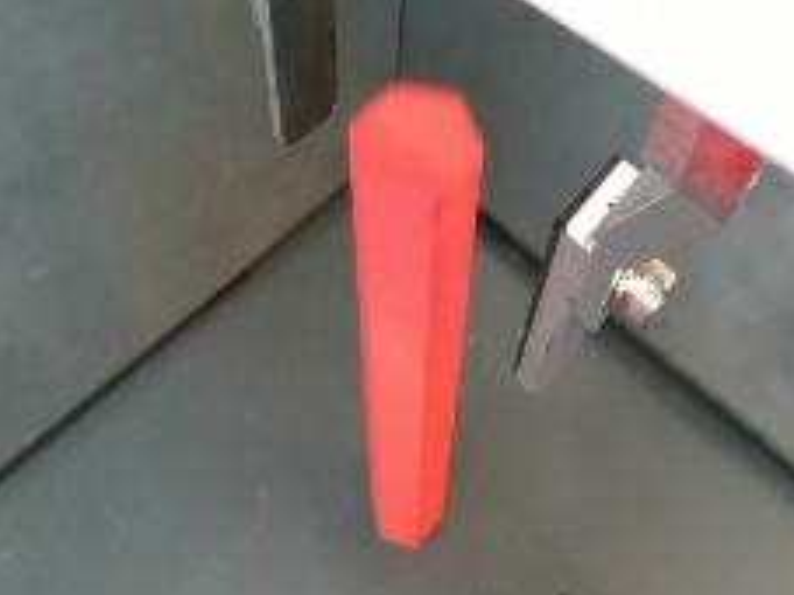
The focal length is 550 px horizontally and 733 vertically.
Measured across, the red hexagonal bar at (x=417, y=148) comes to 3 centimetres.
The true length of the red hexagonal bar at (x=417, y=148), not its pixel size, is 15 centimetres.
